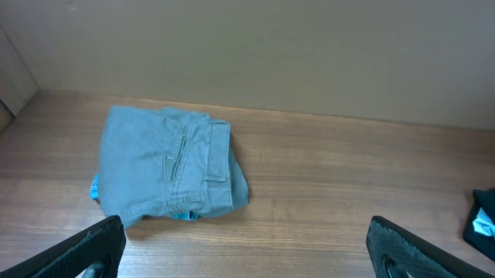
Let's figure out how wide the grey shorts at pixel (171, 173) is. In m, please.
Around 0.249 meters
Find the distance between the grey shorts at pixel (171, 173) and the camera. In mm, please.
Around 463 millimeters
